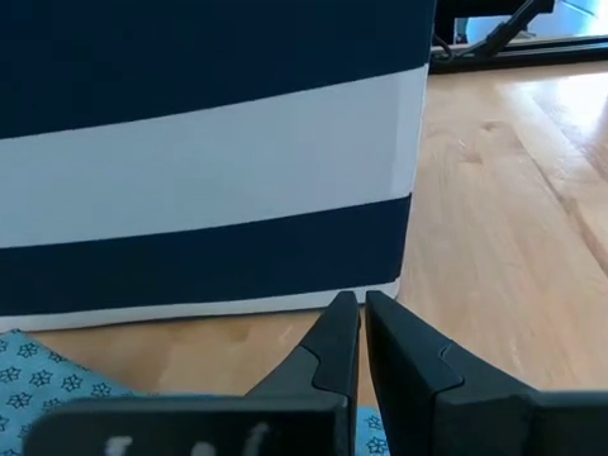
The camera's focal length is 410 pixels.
**Question:** Where along the depth axis is point (465, 246), counting from the camera?
**Answer:** Roughly 30.5 cm

**Question:** Point (578, 81) is how far from the camera?
**Answer:** Roughly 54.2 cm

**Question:** How far do you reckon point (141, 134) is from point (578, 81)?
**Answer:** Roughly 60.4 cm

**Question:** Depth of point (392, 128) from the viewer?
**Answer:** Roughly 15.8 cm

